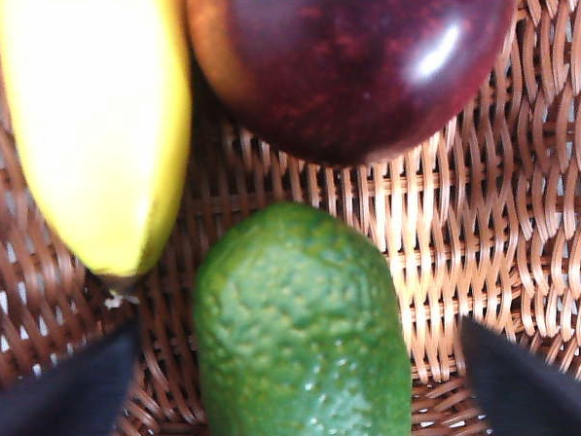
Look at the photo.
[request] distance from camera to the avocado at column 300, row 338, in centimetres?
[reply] 9.2 centimetres, roughly.
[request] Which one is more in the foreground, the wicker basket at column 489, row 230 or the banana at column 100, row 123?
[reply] The banana sits closer.
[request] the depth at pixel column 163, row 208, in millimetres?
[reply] That's 110 millimetres.
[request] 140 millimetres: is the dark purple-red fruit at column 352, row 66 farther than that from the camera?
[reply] No
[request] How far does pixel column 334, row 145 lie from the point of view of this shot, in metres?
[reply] 0.094 metres from the camera.
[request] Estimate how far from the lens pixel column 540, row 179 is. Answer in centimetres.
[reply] About 13.7 centimetres from the camera.
